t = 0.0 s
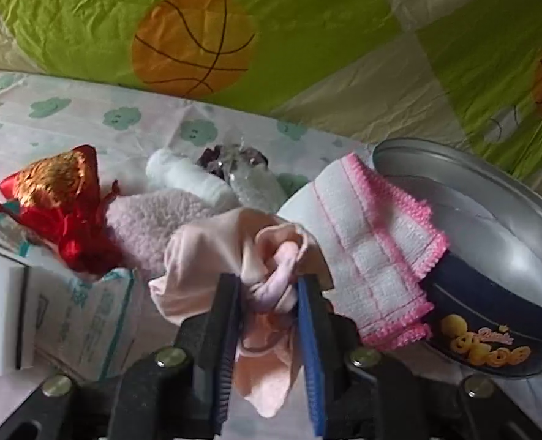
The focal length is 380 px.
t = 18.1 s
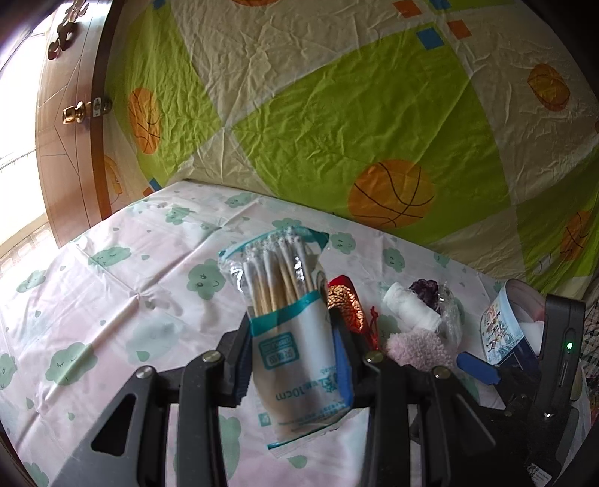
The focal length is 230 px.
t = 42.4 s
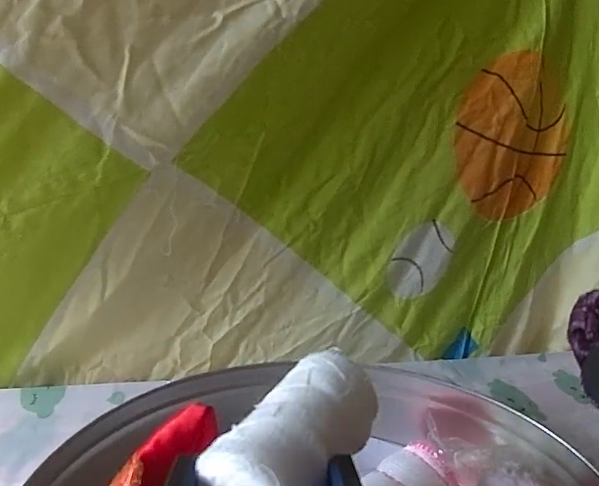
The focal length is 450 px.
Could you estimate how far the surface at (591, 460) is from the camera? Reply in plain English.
The camera is separated from the surface at (591, 460) by 25.8 centimetres.
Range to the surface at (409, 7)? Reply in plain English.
The camera sees the surface at (409, 7) at a depth of 30.9 centimetres.
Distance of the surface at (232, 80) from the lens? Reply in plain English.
The depth of the surface at (232, 80) is 27.9 centimetres.
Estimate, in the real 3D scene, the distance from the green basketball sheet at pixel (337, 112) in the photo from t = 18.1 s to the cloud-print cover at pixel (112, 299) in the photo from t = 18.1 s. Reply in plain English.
The cloud-print cover at pixel (112, 299) in the photo from t = 18.1 s lies at a distance from the green basketball sheet at pixel (337, 112) in the photo from t = 18.1 s of about 39.1 centimetres.
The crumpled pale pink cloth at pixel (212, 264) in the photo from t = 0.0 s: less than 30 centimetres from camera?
Yes
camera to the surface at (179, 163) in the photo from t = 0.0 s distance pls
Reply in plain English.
The image puts the surface at (179, 163) in the photo from t = 0.0 s at a depth of 29.2 centimetres.
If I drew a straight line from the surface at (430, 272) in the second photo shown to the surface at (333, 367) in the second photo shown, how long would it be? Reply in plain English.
The segment joining the surface at (430, 272) in the second photo shown and the surface at (333, 367) in the second photo shown has a length of 34.1 centimetres.
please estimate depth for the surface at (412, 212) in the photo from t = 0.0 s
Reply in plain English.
The z-distance from the camera to the surface at (412, 212) in the photo from t = 0.0 s is 22.8 centimetres.
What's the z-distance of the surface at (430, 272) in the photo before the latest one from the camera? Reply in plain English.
Seen from the camera, the surface at (430, 272) in the photo before the latest one lies at a depth of 34.9 centimetres.
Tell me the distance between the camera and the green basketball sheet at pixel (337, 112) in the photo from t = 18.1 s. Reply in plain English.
Looking through the camera, the green basketball sheet at pixel (337, 112) in the photo from t = 18.1 s is about 29.8 centimetres away.
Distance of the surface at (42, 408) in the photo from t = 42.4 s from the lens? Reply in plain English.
The camera's distance to the surface at (42, 408) in the photo from t = 42.4 s comes out to 28.0 centimetres.
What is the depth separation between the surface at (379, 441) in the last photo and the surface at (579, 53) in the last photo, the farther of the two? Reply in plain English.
Relative to the surface at (379, 441) in the last photo, the surface at (579, 53) in the last photo is further back by 9.6 centimetres.
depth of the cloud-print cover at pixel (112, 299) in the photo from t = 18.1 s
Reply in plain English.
From where the picture was taken, the cloud-print cover at pixel (112, 299) in the photo from t = 18.1 s is about 18.6 centimetres away.
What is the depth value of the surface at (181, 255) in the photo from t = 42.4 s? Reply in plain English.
The camera sees the surface at (181, 255) in the photo from t = 42.4 s at a depth of 32.0 centimetres.
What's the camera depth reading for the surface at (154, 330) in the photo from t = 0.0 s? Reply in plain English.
The surface at (154, 330) in the photo from t = 0.0 s is at a depth of 19.8 centimetres.
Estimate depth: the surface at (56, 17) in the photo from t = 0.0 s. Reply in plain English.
Along the camera's viewing axis, the surface at (56, 17) in the photo from t = 0.0 s is 35.5 centimetres out.
